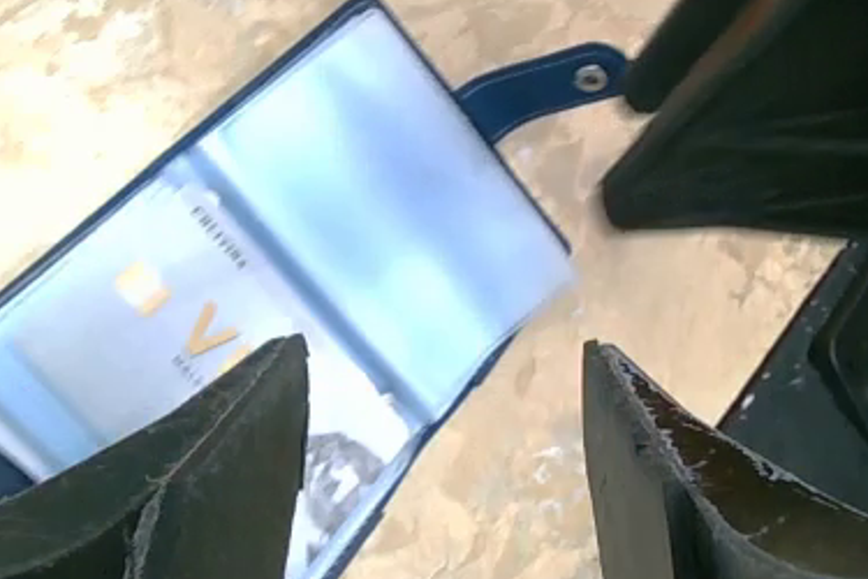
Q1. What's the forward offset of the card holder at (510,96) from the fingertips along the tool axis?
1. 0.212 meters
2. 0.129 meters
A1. 2

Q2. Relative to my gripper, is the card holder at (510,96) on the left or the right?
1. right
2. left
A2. 1

